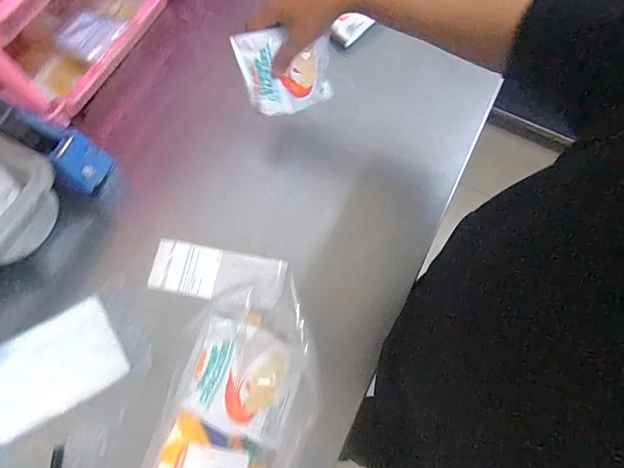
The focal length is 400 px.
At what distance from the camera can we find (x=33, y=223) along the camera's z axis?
1.510ft

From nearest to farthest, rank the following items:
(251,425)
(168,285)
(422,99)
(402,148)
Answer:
(251,425) < (168,285) < (422,99) < (402,148)

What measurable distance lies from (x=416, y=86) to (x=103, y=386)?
593 millimetres

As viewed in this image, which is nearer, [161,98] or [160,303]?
[160,303]

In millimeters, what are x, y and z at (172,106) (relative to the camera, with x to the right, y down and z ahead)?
(-267, -244, 759)

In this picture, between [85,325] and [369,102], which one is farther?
[369,102]

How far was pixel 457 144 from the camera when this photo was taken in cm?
64.9

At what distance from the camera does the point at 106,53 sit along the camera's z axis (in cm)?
53.6

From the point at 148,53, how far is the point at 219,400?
1.940 feet

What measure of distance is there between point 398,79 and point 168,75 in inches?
16.11

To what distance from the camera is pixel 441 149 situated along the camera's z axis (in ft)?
2.215

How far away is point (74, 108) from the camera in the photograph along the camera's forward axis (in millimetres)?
532

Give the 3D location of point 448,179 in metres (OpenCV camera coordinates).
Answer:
(0.236, -0.094, 0.683)

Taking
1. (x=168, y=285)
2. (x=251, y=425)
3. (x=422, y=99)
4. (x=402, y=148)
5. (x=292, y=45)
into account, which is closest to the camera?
(x=251, y=425)

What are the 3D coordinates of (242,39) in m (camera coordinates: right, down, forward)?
(-0.077, -0.217, 0.441)

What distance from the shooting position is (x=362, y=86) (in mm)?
649

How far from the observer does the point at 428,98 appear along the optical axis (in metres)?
0.624

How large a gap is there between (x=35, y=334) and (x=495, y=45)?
0.614m

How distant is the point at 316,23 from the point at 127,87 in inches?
17.01

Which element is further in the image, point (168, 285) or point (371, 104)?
point (371, 104)

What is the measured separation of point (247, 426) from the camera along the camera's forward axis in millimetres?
358

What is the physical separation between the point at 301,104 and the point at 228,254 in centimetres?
20.8

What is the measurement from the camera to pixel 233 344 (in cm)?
38.3
